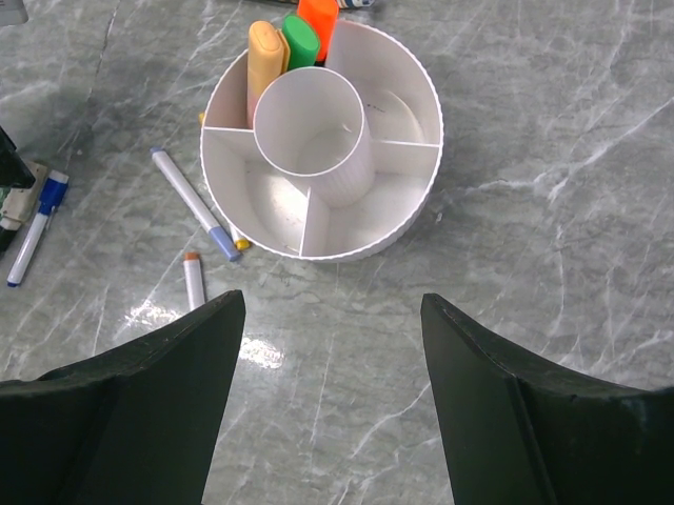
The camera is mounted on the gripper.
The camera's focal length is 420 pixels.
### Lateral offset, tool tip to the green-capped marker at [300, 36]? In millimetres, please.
Roughly 20 millimetres left.

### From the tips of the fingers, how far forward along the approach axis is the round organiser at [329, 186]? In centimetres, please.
That'd be 10.5 centimetres.

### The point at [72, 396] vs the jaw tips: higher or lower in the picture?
The point at [72, 396] is lower in the picture.

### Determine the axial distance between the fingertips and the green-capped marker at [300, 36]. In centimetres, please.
15.1 centimetres from the fingertips.

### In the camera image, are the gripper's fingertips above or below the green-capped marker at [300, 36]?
In the camera image, the gripper's fingertips are below the green-capped marker at [300, 36].

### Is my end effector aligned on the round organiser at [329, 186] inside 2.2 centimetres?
No.

